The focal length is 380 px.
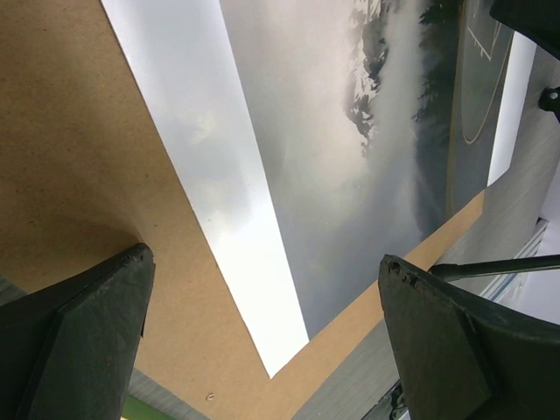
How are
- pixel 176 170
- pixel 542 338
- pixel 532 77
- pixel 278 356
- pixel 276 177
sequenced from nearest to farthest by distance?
pixel 542 338, pixel 176 170, pixel 276 177, pixel 278 356, pixel 532 77

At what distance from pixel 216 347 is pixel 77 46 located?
15.7cm

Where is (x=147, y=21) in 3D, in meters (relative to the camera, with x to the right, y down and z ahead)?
(-0.040, -0.057, 0.113)

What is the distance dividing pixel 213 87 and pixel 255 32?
25 mm

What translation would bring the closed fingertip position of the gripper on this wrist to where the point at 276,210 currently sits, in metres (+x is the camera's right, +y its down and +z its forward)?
(0.003, -0.018, 0.037)

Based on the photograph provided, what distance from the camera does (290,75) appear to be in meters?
0.156

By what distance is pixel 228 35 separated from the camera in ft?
0.430

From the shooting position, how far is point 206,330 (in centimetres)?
19.2

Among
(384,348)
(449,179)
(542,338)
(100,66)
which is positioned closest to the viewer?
(542,338)

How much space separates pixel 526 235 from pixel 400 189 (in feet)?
1.442

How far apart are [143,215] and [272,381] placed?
17.2cm

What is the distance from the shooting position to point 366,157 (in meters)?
0.215

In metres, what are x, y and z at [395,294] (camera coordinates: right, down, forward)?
(0.039, 0.029, 0.128)

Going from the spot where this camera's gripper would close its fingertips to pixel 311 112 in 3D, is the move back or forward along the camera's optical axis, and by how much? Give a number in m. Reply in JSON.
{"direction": "forward", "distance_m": 0.024}

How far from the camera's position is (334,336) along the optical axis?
29.3 centimetres

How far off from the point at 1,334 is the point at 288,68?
13.0 centimetres

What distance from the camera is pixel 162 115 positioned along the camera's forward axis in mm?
129

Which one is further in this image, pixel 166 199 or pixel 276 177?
pixel 276 177

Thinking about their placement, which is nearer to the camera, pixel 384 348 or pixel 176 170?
pixel 176 170

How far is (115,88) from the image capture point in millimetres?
115

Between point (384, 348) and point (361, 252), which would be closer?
point (361, 252)

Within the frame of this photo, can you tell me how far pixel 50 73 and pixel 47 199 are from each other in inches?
1.51

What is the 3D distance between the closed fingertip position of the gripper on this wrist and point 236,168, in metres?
0.040

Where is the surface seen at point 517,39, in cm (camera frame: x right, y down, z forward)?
(17.0, -12.2, 27.0)

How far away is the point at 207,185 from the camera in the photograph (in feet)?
0.503

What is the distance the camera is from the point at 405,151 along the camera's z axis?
0.785 feet

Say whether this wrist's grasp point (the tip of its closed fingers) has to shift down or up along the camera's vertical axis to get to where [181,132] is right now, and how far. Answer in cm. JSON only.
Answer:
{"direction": "up", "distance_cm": 4.7}
